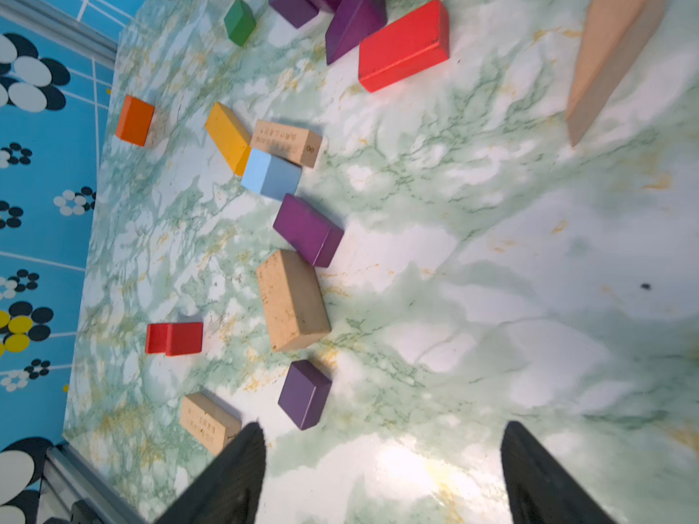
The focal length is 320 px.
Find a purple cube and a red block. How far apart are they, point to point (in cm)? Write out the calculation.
Purple cube: pixel (306, 389), depth ≈ 20.8 cm
Red block: pixel (409, 46), depth ≈ 19.6 cm
Difference across the image ≈ 21.0 cm
Depth difference = 20.8 - 19.6 = 1.2 cm
Total distance = √(difference across the image² + depth difference²) = √(21.0² + 1.2²) = 21.0 cm
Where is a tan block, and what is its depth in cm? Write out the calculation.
Position in the image: (290, 291)
Edge pixels: (263, 306), (320, 291)
Size in the image = √((320 - 263)² + (306 - 291)²) = 59 px
Real size ≈ 3.8 cm
Distance = focal length · real size / size in the image = 320 · 3.8 / 59 = 20.6 cm
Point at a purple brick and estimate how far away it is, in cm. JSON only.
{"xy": [361, 18], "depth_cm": 22.3}
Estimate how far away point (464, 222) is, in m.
0.178
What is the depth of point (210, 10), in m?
0.394
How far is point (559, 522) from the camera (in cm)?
6.5
